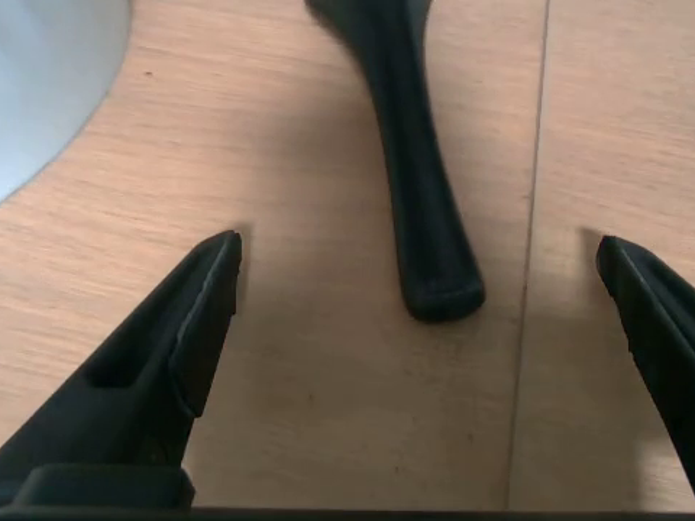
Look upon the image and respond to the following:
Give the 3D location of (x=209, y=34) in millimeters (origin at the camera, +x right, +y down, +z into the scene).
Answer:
(-47, -78, 167)

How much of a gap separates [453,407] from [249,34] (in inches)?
5.49

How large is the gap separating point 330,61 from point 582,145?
0.09 meters

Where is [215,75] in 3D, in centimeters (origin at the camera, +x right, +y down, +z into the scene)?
(-4.4, -6.2, 16.2)

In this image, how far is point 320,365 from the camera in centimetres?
12.9

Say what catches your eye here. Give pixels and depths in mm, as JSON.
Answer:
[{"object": "black utensil handle", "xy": [411, 146], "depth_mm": 137}]

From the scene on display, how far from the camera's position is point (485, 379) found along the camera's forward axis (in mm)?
124

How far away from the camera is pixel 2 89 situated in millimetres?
137

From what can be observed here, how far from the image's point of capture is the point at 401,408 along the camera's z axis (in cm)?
12.3

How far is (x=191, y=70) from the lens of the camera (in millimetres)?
163

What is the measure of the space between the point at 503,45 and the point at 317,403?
0.437 feet

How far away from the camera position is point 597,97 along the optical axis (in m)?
0.15

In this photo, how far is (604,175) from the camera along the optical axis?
14.1 centimetres

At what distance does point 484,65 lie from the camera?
6.21 inches
